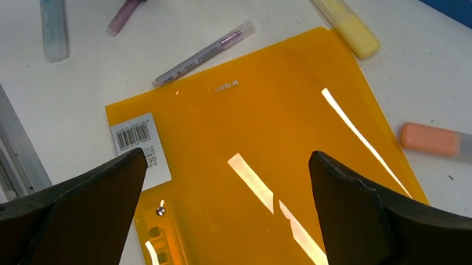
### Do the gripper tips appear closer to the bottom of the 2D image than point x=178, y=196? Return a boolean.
False

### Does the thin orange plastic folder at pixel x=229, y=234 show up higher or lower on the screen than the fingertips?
Lower

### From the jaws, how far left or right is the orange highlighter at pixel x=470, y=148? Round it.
Right: 8 inches

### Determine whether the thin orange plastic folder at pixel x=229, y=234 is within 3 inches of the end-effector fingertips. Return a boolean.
False

